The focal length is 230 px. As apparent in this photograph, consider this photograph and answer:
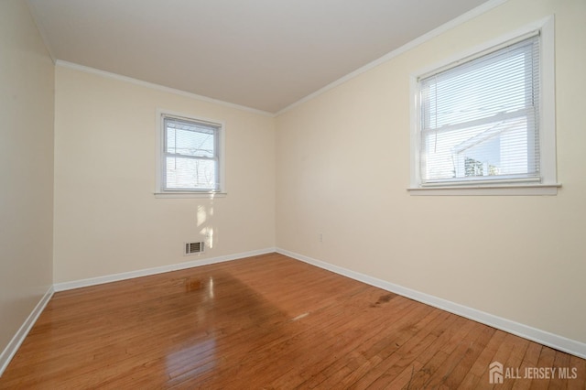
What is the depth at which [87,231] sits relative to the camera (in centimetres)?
280

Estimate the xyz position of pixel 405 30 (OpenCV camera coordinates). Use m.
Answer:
(1.11, -1.63, 2.25)

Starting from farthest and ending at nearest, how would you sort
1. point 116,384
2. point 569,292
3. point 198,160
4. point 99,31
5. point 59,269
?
point 198,160
point 59,269
point 99,31
point 569,292
point 116,384

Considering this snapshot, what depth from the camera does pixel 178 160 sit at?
138 inches

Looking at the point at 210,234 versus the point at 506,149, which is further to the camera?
the point at 210,234

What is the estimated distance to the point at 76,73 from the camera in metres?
2.76

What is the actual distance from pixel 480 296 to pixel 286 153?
3.31 m

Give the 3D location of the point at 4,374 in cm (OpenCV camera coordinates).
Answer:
(-178, 111, 140)

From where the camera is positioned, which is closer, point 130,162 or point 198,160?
point 130,162

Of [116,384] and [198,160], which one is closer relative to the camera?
[116,384]

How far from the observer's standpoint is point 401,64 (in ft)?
8.25

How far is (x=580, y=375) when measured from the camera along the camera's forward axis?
4.54ft

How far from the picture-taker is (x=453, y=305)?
83.1 inches

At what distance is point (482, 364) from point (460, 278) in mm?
749

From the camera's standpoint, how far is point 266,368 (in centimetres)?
145

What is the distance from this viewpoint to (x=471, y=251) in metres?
2.02

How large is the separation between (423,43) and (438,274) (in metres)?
2.33

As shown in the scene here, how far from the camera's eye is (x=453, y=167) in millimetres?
2189

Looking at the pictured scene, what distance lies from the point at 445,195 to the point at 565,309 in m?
1.09

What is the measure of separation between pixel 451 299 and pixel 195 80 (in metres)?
3.96

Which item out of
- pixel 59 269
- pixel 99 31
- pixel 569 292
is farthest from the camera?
pixel 59 269

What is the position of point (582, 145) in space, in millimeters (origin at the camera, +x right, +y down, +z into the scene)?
(1955, -337, 1534)

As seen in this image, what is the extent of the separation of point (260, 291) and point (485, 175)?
2503 millimetres
